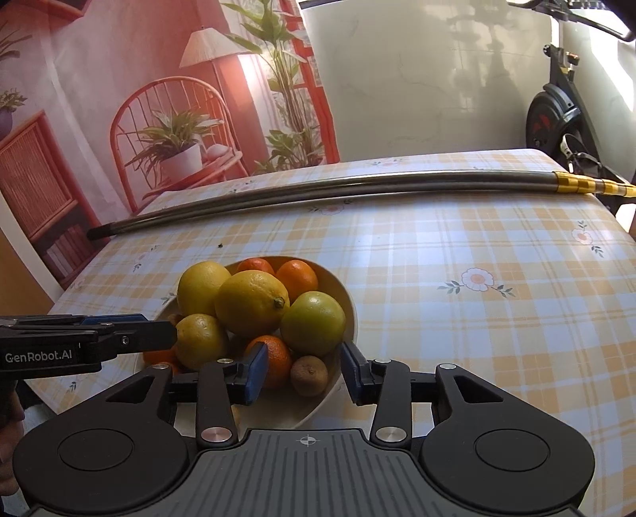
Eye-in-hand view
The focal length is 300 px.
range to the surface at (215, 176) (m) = 0.91
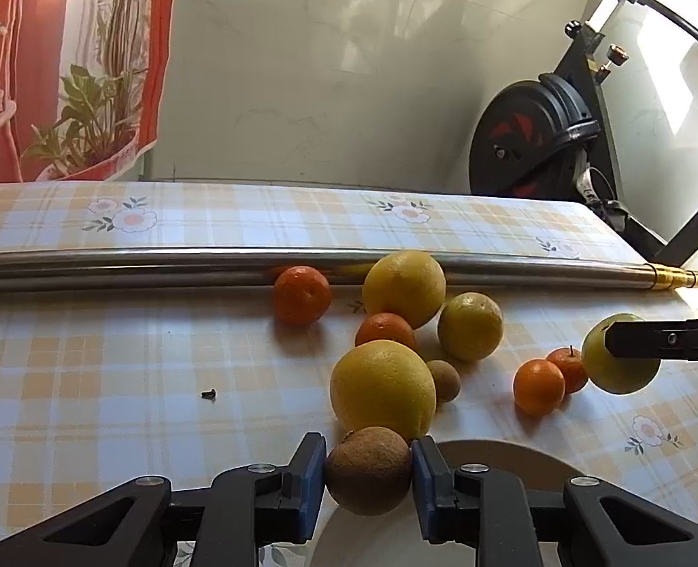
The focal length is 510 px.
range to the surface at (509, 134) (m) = 1.36
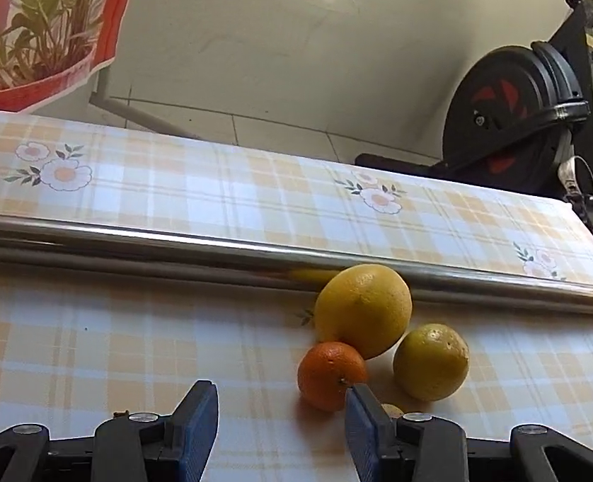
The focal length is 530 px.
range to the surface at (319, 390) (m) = 0.27
